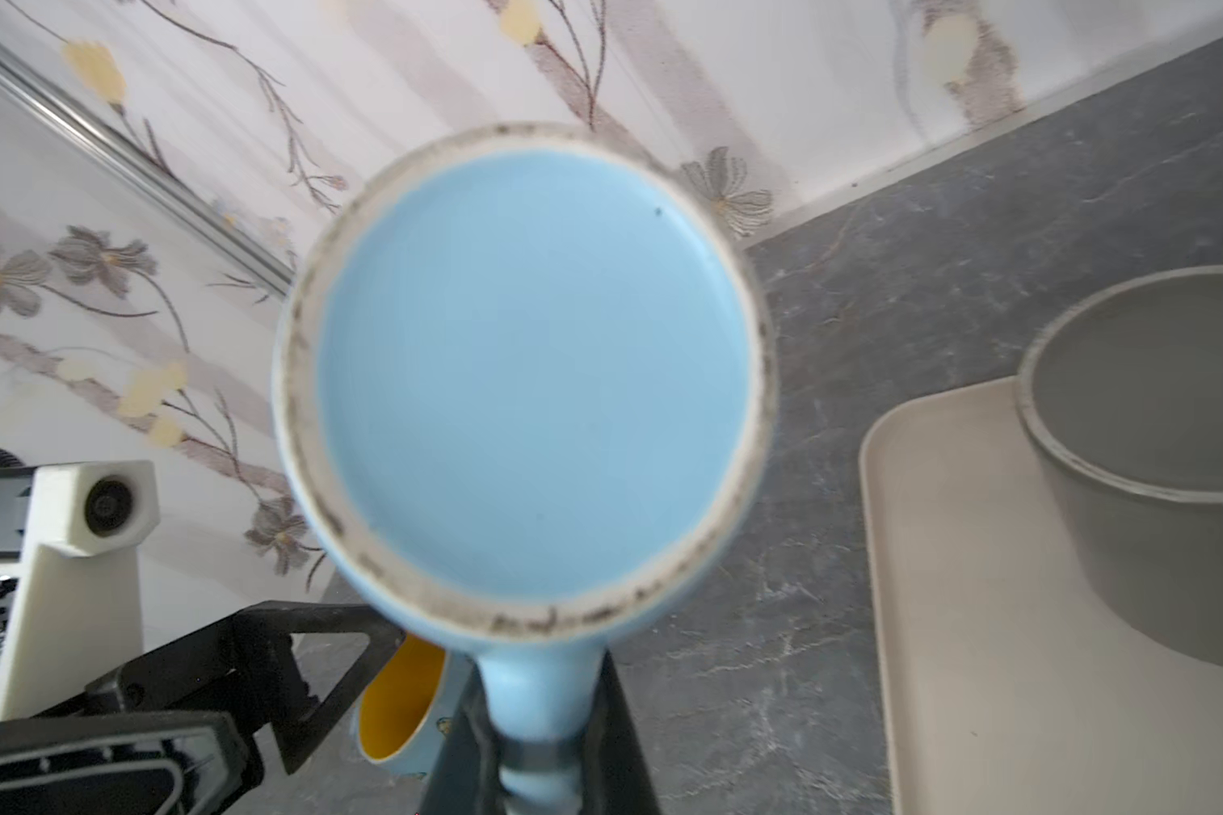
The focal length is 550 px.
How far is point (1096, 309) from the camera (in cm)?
18.0
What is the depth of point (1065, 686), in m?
0.22
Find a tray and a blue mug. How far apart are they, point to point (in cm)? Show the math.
Tray: pixel (1086, 752), depth ≈ 20.5 cm
Blue mug: pixel (526, 388), depth ≈ 5.8 cm
Gap across the image ≈ 24.4 cm
Depth gap = 20.5 − 5.8 = 14.7 cm
Total distance = √(gap across the image² + depth gap²) = √(24.4² + 14.7²) = 28.5 cm
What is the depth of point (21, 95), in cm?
67.5
